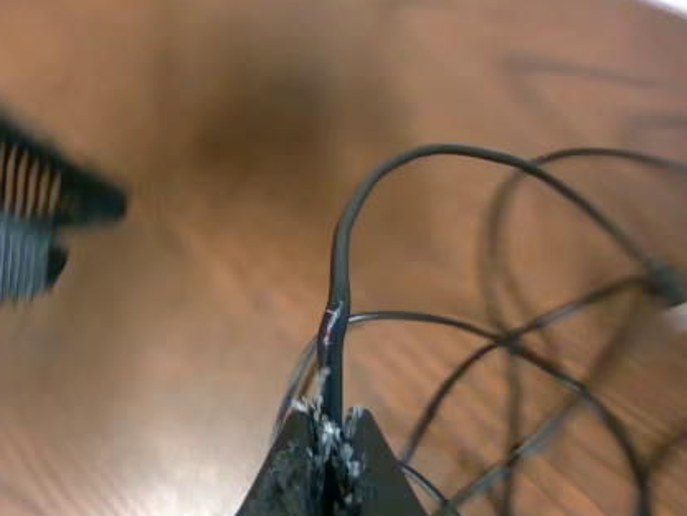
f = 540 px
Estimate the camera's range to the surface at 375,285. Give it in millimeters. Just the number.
347
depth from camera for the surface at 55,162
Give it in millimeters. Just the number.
212
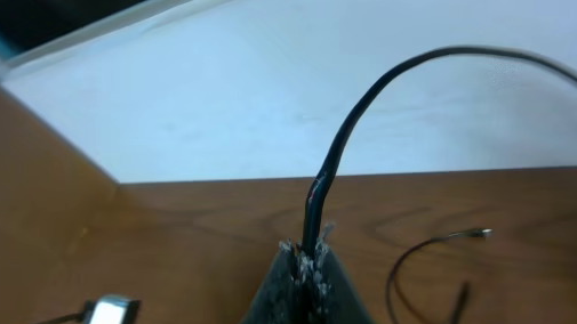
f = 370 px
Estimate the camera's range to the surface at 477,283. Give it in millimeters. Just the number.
452
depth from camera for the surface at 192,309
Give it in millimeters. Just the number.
623
